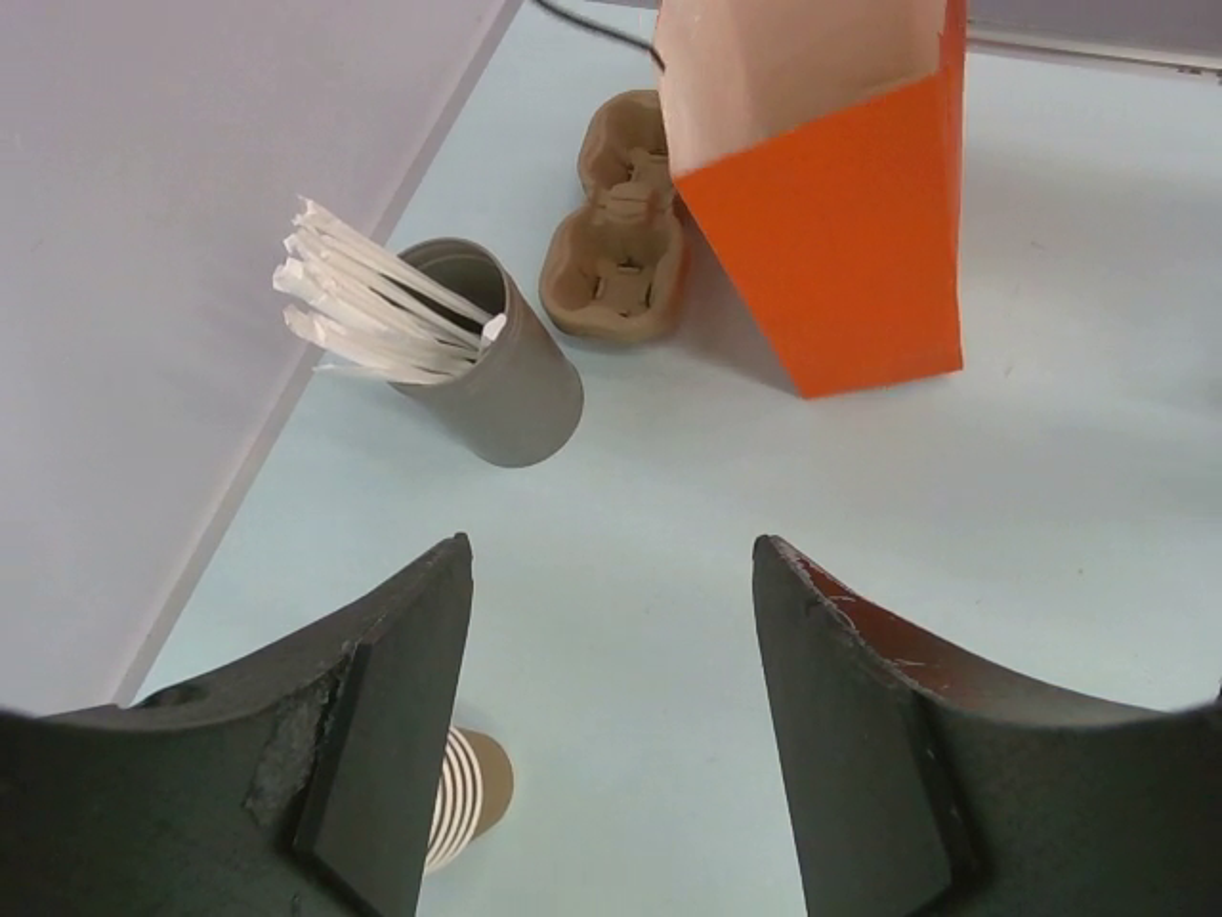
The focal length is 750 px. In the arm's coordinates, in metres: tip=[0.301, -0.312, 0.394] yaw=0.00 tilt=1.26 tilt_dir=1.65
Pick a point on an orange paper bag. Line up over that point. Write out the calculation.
Orange paper bag: at (787, 218)
Spot straight below the gripper: (758, 689)
Offset right in the image: about 0.047 m
Offset up in the image: about 0.198 m
Image right, in the arm's axes = (cos(yaw), sin(yaw)) = (cos(0.00), sin(0.00)) = (1.000, 0.000)
Image up, in the arm's axes = (-sin(yaw), cos(yaw)) = (0.000, 1.000)
Move = offset right * image right + offset up * image up = 0.047 * (1.000, 0.000) + 0.198 * (0.000, 1.000) = (0.047, 0.198) m
Goal = tip + move = (0.301, -0.312) + (0.047, 0.198) = (0.348, -0.114) m
Distance to move = sqrt(0.047^2 + 0.198^2) = 0.204 m
Lined up to begin with (within 0.02 m)? 0.204 >= 0.02, so no
